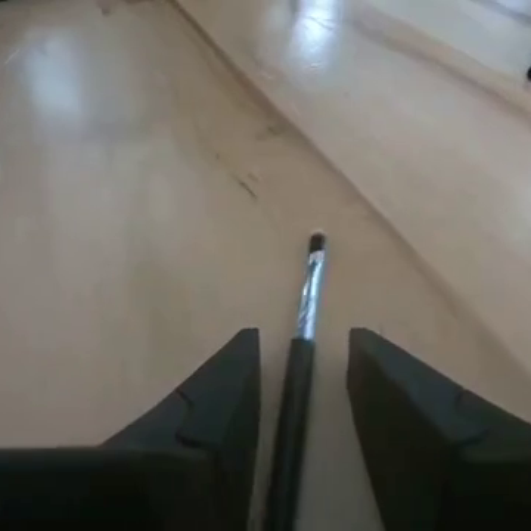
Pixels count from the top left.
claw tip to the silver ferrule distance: 35mm
